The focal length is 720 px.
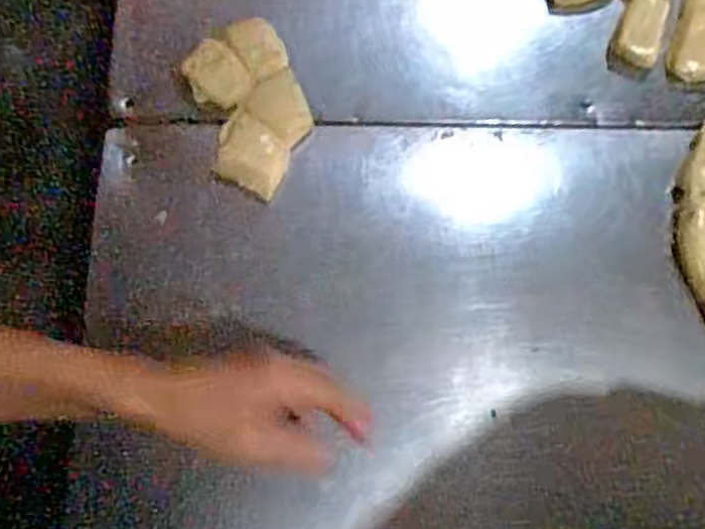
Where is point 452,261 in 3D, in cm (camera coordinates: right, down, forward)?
(8.1, -0.2, 57.6)

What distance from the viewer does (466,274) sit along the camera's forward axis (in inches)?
22.49

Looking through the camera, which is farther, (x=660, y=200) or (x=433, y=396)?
(x=660, y=200)

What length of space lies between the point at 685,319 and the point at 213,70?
435mm

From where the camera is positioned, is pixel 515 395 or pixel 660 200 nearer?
pixel 515 395

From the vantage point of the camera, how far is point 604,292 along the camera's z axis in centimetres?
57.3

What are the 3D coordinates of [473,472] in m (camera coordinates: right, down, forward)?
(0.090, 0.153, 0.528)

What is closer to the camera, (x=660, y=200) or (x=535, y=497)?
(x=535, y=497)

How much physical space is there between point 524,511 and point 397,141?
0.310 m

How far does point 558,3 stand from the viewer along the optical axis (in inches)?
25.44

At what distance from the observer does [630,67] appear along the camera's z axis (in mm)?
629

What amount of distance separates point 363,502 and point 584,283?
0.244m

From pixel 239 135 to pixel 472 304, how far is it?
0.232 m

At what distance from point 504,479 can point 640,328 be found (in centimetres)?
16.1

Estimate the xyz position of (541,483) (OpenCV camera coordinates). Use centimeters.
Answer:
(13.8, 16.0, 52.2)

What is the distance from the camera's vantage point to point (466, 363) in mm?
549

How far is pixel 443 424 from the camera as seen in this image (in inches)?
21.07

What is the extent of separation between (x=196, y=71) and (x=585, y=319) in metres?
0.377

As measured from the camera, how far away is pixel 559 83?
628 mm

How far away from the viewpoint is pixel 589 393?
21.21 inches

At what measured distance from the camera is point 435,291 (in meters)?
0.568
